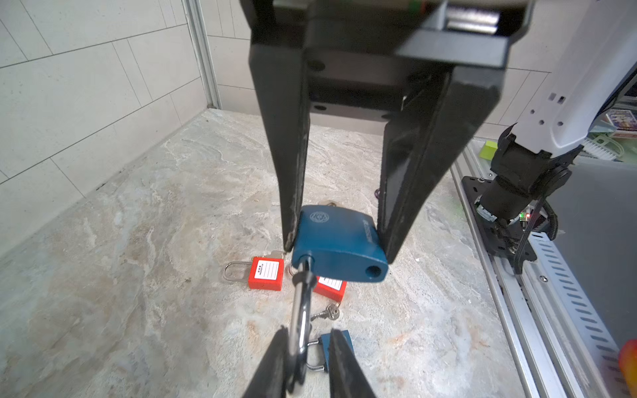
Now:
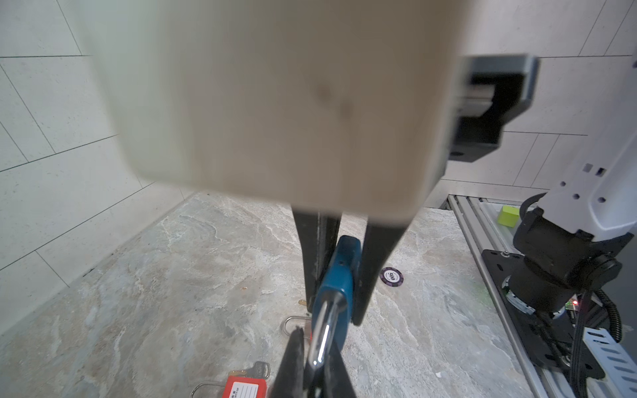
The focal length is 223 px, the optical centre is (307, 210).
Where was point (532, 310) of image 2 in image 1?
[495, 218]
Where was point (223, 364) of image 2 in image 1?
[245, 252]
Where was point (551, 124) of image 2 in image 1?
[544, 62]
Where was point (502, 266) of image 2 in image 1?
[477, 188]
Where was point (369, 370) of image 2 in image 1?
hidden
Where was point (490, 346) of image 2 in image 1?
[458, 242]
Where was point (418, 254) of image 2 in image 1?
hidden
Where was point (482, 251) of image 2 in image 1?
[462, 177]
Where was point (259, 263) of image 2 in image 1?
[267, 181]
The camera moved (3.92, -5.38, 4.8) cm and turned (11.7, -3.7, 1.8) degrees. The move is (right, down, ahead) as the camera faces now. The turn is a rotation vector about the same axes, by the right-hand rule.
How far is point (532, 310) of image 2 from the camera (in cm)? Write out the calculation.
Same point in image 1: (495, 218)
Lens distortion: small, but non-square pixels can throw off triangulation
Estimated depth ≈ 32.4 cm
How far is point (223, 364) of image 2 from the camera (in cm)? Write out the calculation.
Same point in image 1: (245, 252)
Lens distortion: small, but non-square pixels can throw off triangulation
Estimated depth ≈ 29.8 cm
